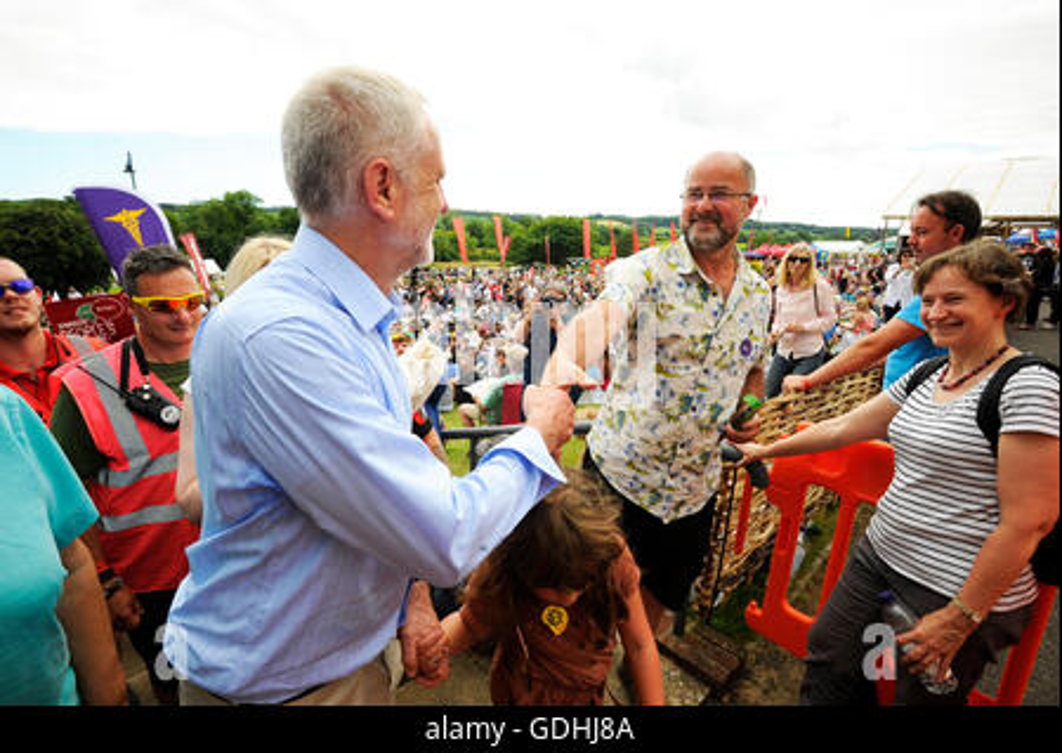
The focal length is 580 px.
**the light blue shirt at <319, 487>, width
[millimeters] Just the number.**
586

